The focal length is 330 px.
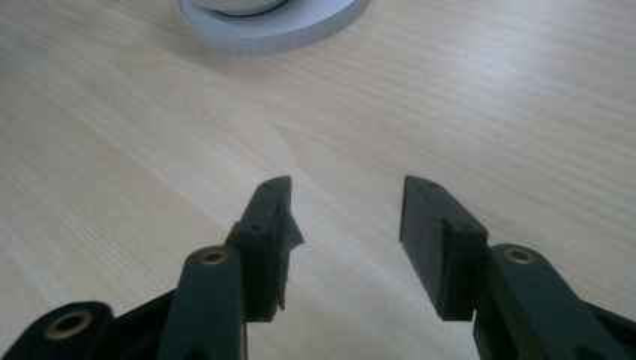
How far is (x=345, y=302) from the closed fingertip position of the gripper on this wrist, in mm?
58

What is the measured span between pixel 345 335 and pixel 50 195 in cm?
19.5

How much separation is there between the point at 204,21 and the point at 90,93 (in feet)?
0.335

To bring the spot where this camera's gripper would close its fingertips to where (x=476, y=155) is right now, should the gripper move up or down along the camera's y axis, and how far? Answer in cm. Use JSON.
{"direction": "up", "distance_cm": 2.0}

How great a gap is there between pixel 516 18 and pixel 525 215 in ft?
0.516

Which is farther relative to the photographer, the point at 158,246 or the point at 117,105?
the point at 117,105

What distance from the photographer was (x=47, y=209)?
0.194 m

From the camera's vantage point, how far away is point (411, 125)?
0.631 ft

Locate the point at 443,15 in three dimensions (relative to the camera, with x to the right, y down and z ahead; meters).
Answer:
(0.094, -0.122, 0.241)

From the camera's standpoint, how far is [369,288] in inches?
5.78

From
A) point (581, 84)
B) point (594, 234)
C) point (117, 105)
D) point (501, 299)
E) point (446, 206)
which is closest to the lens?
point (501, 299)

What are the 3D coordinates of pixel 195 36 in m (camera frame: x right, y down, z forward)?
(-0.098, -0.115, 0.261)

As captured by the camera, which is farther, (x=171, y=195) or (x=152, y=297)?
(x=171, y=195)

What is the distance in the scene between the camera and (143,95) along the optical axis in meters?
0.236

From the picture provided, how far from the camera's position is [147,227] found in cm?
17.9

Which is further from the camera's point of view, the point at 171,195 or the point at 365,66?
the point at 365,66

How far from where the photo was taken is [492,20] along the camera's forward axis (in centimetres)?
23.3

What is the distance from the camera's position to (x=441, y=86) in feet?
0.673

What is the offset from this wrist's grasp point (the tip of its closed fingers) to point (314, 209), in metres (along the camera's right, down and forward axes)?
(-0.010, 0.009, 0.059)

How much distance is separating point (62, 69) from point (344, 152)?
0.817ft

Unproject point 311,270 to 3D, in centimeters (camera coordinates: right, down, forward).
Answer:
(-0.3, 4.3, 15.5)

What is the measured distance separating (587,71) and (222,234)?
0.772ft

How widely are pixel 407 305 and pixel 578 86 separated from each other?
0.167 m

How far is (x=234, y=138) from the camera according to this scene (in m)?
0.204

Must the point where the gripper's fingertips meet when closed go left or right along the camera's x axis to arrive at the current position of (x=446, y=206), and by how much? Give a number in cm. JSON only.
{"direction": "right", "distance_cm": 2.3}

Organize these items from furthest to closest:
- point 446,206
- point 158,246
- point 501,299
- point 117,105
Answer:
point 117,105 → point 158,246 → point 446,206 → point 501,299

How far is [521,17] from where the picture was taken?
230mm
